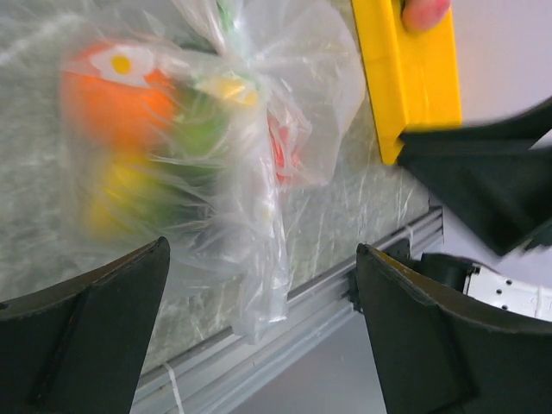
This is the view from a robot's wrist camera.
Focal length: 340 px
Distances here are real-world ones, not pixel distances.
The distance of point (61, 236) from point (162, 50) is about 0.162 metres.
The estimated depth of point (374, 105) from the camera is 0.550 metres.
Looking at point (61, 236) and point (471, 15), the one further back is point (471, 15).
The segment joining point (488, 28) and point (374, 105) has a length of 0.319 metres.
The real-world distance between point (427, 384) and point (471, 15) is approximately 0.797 metres.
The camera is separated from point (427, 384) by 0.079 metres.
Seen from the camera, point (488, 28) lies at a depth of 0.642 metres.
